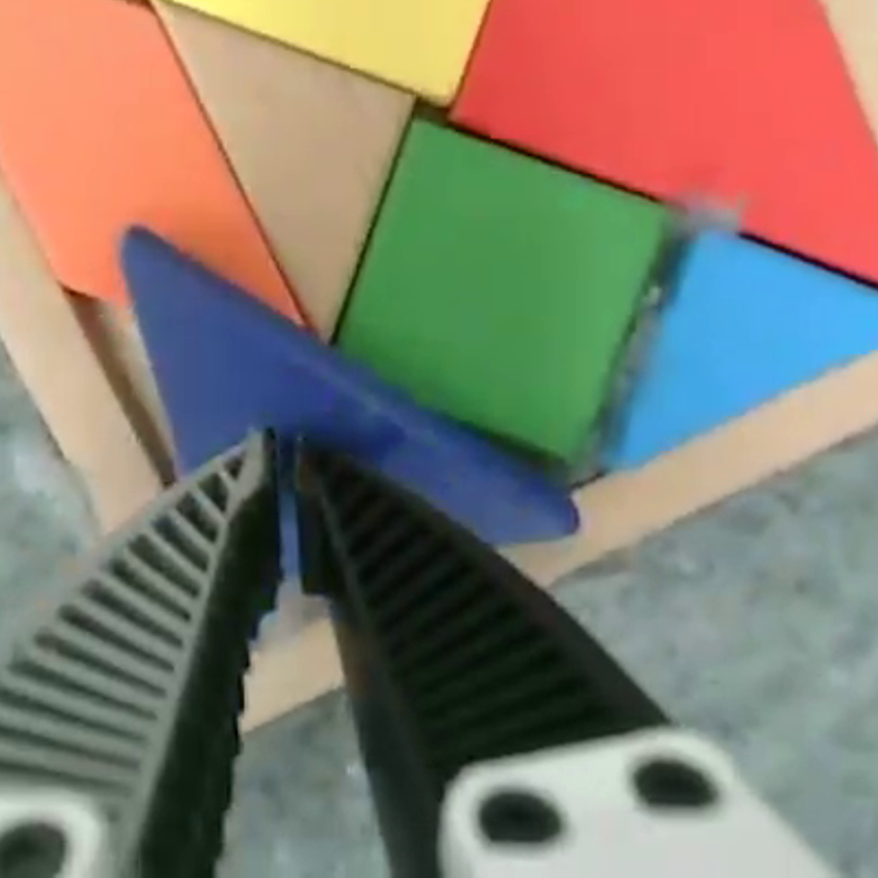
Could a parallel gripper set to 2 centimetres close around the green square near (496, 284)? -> No.
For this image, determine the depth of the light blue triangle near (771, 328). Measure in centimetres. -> 12.8 centimetres.
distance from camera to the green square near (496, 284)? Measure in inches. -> 5.0 inches.
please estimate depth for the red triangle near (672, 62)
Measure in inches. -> 4.9 inches.
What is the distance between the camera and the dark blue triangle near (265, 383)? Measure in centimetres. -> 12.2 centimetres.
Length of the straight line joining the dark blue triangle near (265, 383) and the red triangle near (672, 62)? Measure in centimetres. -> 6.5 centimetres.
